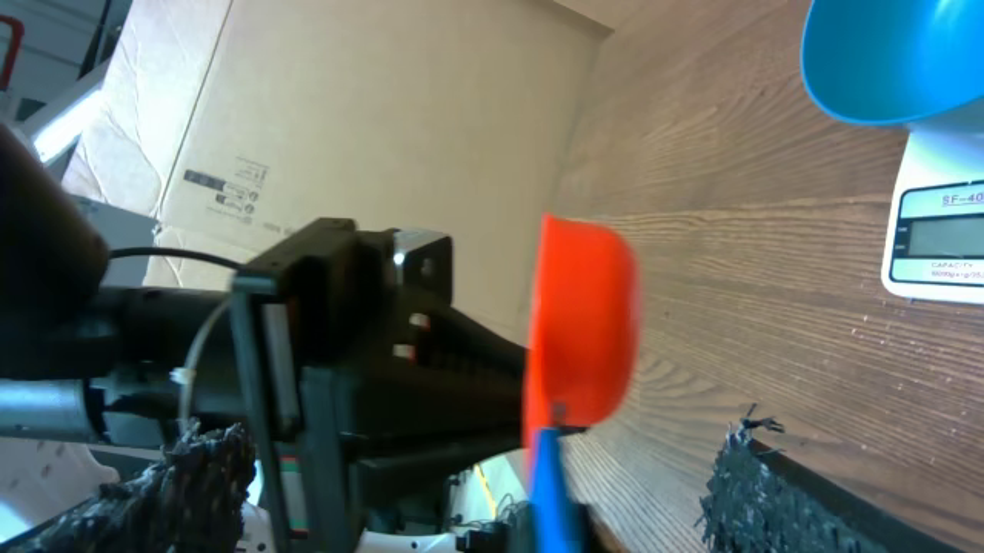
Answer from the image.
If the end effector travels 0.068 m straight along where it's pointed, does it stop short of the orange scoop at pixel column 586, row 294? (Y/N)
N
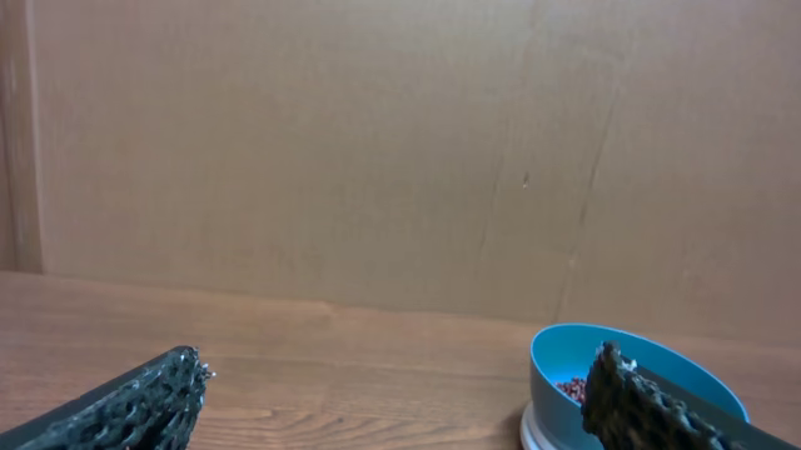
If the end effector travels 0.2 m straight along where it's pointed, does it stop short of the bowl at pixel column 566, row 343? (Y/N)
Y
